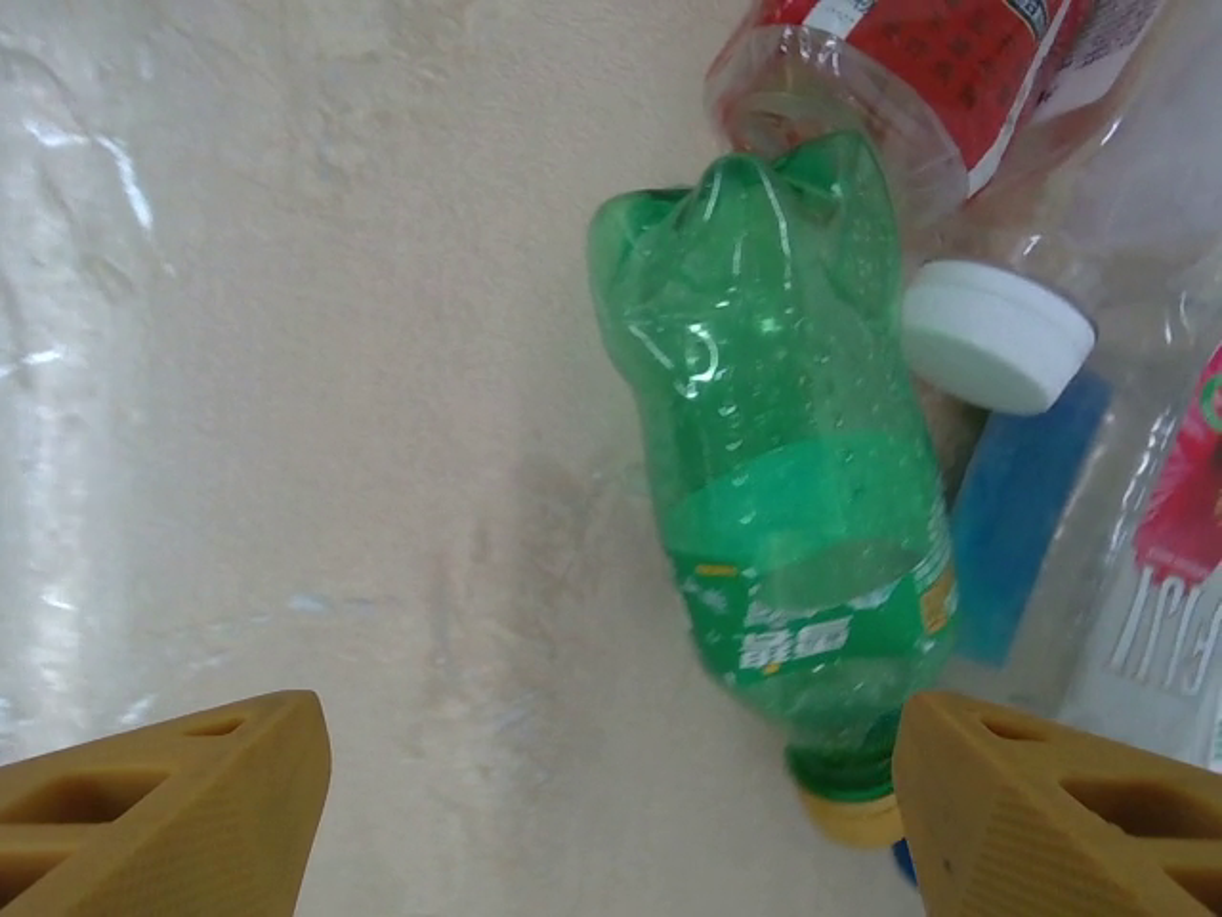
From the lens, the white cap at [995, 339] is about 15 cm away.
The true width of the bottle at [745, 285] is 6 cm.
